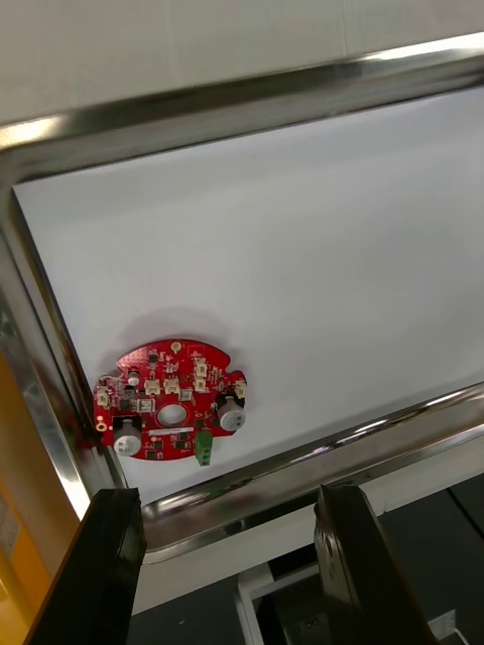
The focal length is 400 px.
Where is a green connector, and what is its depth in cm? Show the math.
Location: (204, 441)
Endpoints: (201, 465), (205, 431)
Size in the image = √((205 − 201)² + (465 − 431)²) = 34 px
Real size ≈ 2.2 cm
Depth = focal length × real size ÷ size in the image = 400 × 2.2 ÷ 34 = 25.9 cm
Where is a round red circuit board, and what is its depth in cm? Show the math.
Location: (171, 397)
Endpoints: (94, 392), (243, 406)
Size in the image = √((243 − 94)² + (406 − 392)²) = 150 px
Real size ≈ 8.8 cm
Depth = focal length × real size ÷ size in the image = 400 × 8.8 ÷ 150 = 23.5 cm
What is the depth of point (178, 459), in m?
0.263
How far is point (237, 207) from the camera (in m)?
0.229
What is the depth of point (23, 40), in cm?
18.4
